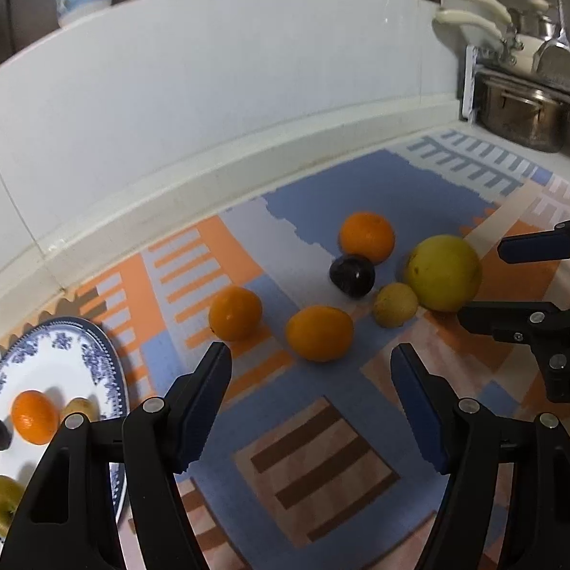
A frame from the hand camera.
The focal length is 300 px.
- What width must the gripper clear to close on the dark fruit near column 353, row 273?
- Approximately 30 mm
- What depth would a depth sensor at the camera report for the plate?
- Approximately 167 mm
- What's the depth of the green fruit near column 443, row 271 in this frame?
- Approximately 156 mm
